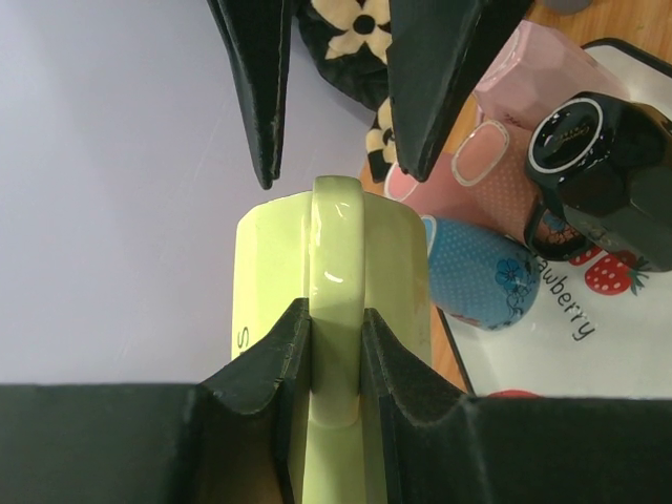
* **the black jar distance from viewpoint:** 23.7 centimetres
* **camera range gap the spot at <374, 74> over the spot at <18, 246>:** 11.3 centimetres
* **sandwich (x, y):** Sandwich not visible
